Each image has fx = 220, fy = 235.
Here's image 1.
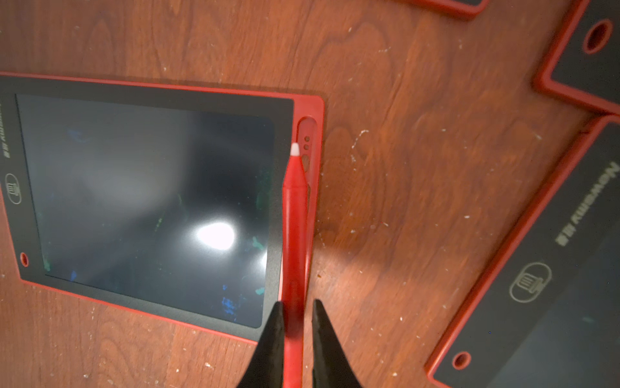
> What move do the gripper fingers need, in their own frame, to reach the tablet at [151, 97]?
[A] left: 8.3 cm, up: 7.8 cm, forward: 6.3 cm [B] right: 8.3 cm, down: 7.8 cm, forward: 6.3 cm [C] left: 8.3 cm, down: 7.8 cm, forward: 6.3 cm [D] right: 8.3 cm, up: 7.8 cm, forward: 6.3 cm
A
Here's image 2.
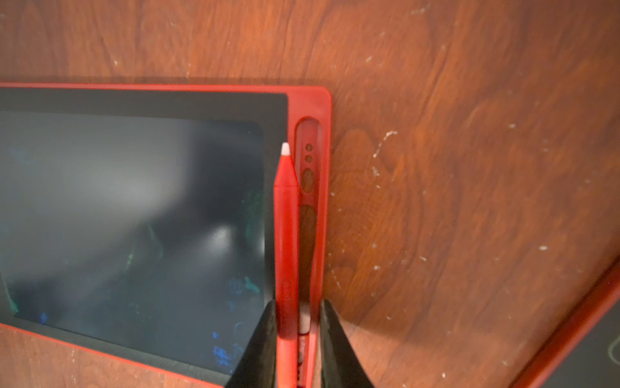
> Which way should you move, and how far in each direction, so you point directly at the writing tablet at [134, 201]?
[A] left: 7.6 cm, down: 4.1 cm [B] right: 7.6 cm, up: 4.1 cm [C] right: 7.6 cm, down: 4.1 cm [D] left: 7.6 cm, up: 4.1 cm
D
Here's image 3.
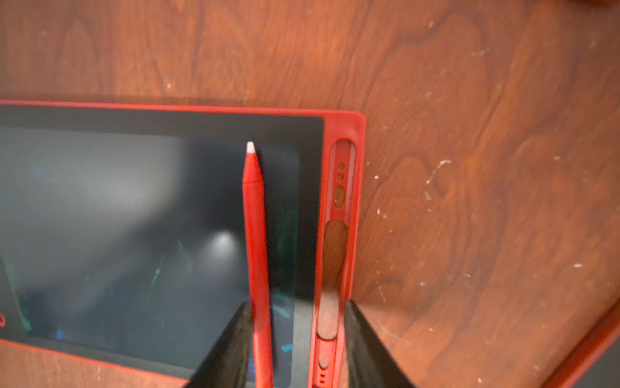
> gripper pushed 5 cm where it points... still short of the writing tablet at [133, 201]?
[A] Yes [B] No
B
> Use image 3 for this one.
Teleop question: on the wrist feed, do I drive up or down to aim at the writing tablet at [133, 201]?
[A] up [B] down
A
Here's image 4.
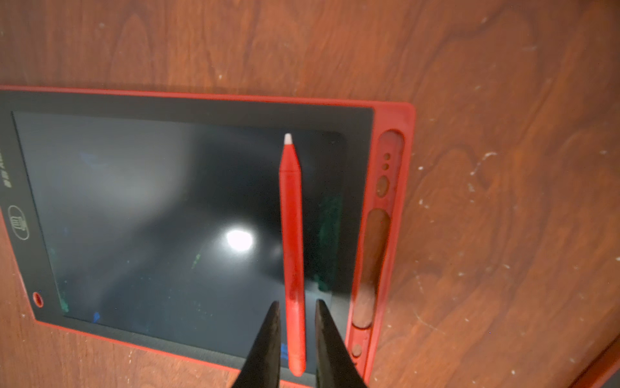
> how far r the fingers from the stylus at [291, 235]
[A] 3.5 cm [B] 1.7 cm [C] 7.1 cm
A
